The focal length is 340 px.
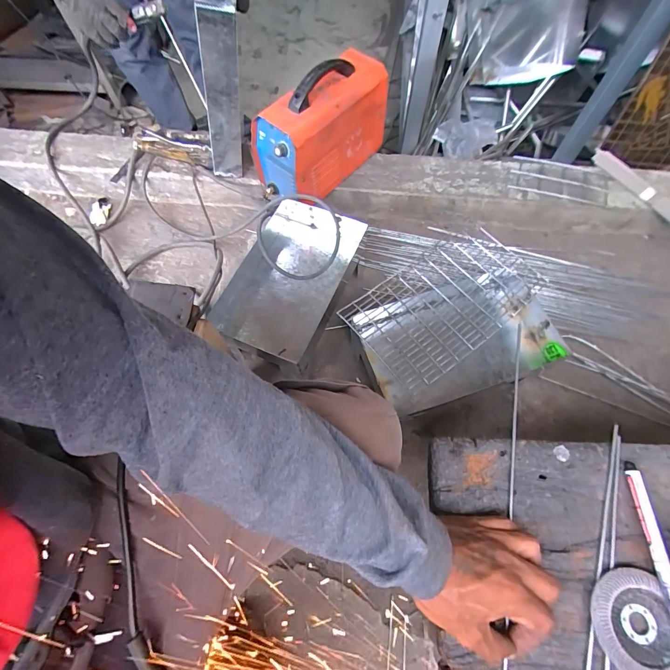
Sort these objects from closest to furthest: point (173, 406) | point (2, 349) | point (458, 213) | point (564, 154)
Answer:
point (2, 349)
point (173, 406)
point (458, 213)
point (564, 154)

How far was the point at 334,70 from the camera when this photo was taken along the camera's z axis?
73.5cm

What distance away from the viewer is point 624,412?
29.57 inches

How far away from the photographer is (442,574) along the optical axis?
26.5 cm

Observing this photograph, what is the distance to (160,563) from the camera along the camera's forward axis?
0.315 meters

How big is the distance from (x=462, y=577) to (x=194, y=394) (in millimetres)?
250

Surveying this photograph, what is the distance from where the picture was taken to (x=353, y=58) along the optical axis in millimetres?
755

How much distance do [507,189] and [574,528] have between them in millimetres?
827

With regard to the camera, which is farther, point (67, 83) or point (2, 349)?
point (67, 83)

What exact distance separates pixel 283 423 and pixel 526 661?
312 millimetres

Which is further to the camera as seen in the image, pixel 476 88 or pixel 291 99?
pixel 476 88

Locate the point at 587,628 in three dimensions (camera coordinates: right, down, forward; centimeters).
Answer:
(22.5, 26.1, 30.5)

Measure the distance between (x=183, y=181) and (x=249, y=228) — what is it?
8.39 inches

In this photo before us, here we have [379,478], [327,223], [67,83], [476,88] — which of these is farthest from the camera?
[67,83]

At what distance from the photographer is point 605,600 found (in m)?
0.303

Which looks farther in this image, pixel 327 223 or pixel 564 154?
pixel 564 154

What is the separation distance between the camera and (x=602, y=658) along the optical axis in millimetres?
300

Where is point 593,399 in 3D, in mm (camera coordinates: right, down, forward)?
(578, 145, 768)

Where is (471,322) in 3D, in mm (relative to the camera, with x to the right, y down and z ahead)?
(262, -24, 662)

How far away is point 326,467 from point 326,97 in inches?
30.42

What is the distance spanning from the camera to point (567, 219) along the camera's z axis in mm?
908

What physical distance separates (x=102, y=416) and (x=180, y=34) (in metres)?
1.333

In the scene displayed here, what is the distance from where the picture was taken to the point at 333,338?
85.3 centimetres
